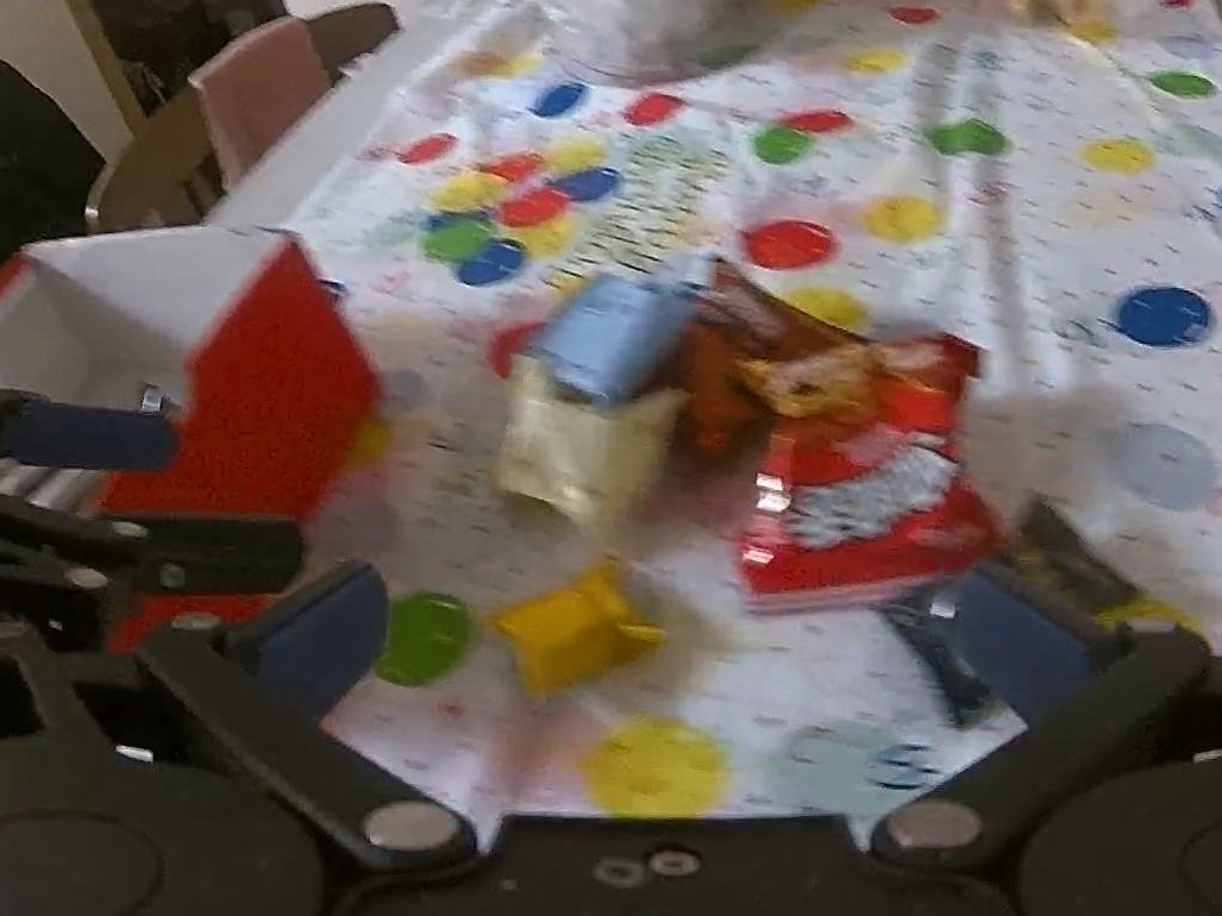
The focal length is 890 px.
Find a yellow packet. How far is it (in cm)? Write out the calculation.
Position in the image: (576, 620)
Endpoints: (556, 588), (598, 677)
Apparent size = √((598 − 556)² + (677 − 588)²) = 98 px
Real size ≈ 3.6 cm
Depth = focal length × real size ÷ apparent size = 890 × 3.6 ÷ 98 = 32.7 cm
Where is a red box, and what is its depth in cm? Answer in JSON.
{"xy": [280, 365], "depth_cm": 37.6}
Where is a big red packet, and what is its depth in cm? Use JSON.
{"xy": [857, 494], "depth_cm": 31.6}
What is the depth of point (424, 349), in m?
0.468
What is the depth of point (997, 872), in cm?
5.4
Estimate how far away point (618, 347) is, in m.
0.349
